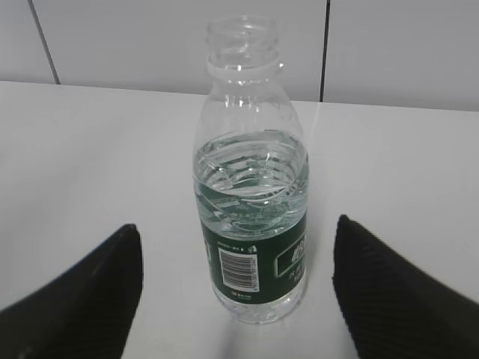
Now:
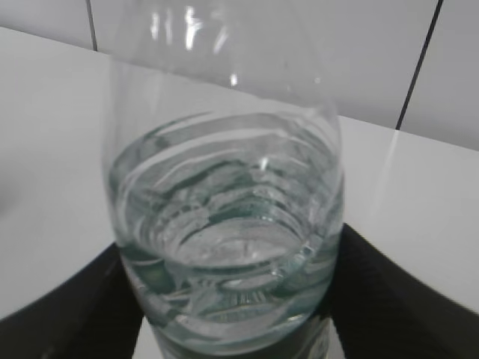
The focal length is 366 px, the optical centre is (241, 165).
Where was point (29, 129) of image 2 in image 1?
[23, 156]
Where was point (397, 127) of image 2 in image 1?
[321, 97]
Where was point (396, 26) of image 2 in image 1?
[301, 19]
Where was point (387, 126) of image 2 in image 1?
[313, 100]
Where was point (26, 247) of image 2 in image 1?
[52, 238]
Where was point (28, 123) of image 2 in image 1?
[20, 151]
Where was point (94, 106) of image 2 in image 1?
[72, 128]
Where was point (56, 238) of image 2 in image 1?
[74, 228]
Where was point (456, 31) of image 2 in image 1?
[345, 15]
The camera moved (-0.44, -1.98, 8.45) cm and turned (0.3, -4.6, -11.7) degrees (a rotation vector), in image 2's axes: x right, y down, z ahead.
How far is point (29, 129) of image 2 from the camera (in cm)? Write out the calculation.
Match in image 1: (23, 156)
Lens distortion: small
With the camera's turn undone = (23, 156) rotated by (-0.3, 4.6, 11.7) degrees = (67, 119)
Shift in x = 67 - 29 = 38 px
Pixels from centre = 67 - 241 = -174 px
Depth = (focal length · move right - pixels from centre · move ahead) / shift = (366 · (-0.44) - (-174) · 8.45) / 38 = (-161.04 - (-1470.3)) / 38 = 1309.26 / 38 = 34.5 cm
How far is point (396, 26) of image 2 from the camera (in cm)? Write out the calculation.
Match in image 1: (301, 19)
Lens distortion: small
With the camera's turn undone = (301, 19) rotated by (-0.3, 4.6, 11.7) degrees = (360, 37)
Shift in x = 360 - 396 = -36 px
Pixels from centre = 360 - 241 = 119 px
Depth = (focal length · move right - pixels from centre · move ahead) / shift = (366 · (-0.44) - 119 · 8.45) / (-36) = (-161.04 - 1005.55) / (-36) = -1166.59 / (-36) = 32.4 cm
